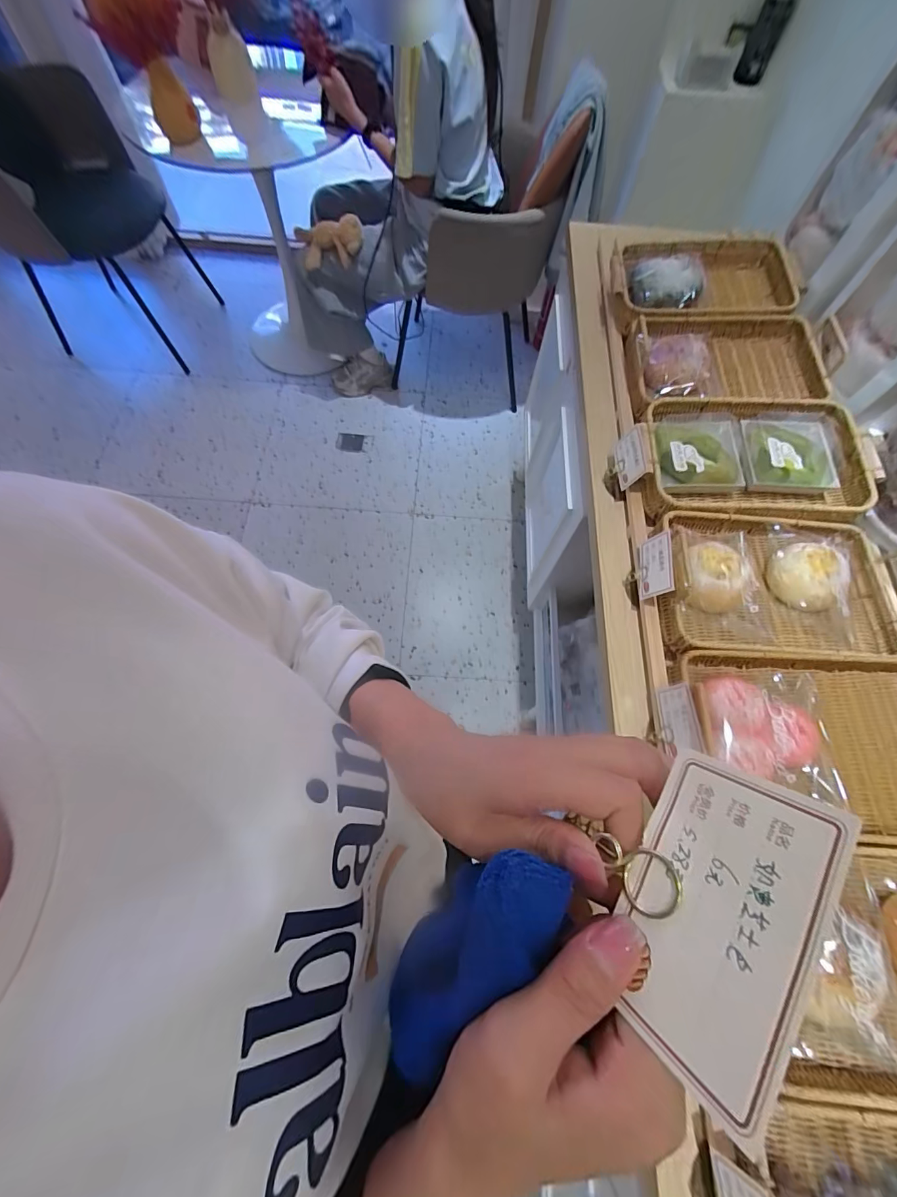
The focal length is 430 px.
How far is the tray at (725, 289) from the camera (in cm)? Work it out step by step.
Edge pixels: (609, 291), (791, 268)
Physical size ~ 35.4 cm
Size in pixels = sqrt((791 - 609)**2 + (291 - 268)**2) = 183 px
Depth = focal length * physical size / size in pixels = 430 * 35.4 / 183 = 83.2 cm
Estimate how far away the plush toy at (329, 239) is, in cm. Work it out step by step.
Edge pixels: (298, 243), (363, 227)
Physical size ~ 21.1 cm
Size in pixels = sqrt((363 - 298)**2 + (243 - 227)**2) = 67 px
Depth = focal length * physical size / size in pixels = 430 * 21.1 / 67 = 135.4 cm
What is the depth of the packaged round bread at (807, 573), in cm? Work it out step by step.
Edge pixels: (765, 577), (850, 577)
Physical size ~ 11.5 cm
Size in pixels = 850 - 765 = 85 px
Depth = focal length * physical size / size in pixels = 430 * 11.5 / 85 = 58.2 cm
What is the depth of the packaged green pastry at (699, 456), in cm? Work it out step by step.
Edge pixels: (655, 456), (740, 456)
Physical size ~ 13.0 cm
Size in pixels = 740 - 655 = 85 px
Depth = focal length * physical size / size in pixels = 430 * 13.0 / 85 = 65.8 cm
